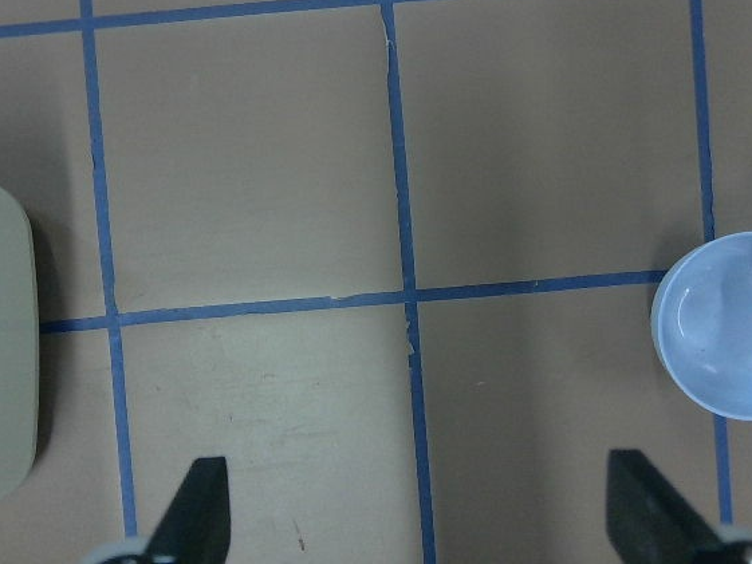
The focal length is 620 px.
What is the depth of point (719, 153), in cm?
49.2
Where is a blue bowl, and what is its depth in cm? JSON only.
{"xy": [720, 312], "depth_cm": 48.7}
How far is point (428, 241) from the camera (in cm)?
49.6
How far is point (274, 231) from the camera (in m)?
0.497
